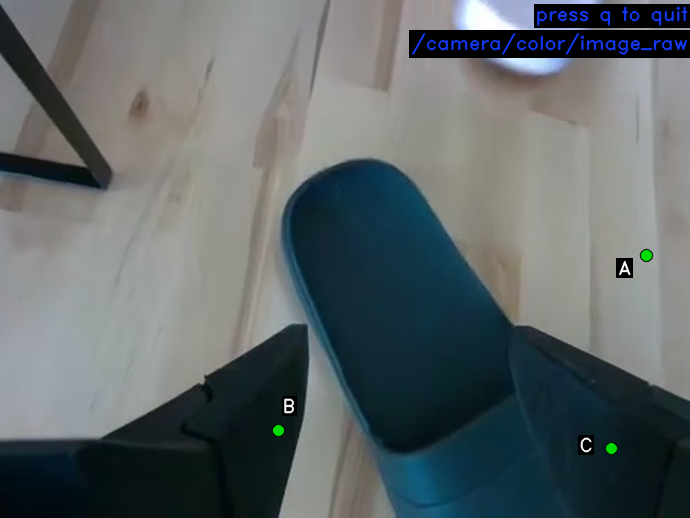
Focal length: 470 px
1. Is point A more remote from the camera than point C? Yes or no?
yes
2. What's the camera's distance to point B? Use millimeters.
82
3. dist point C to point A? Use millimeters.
249
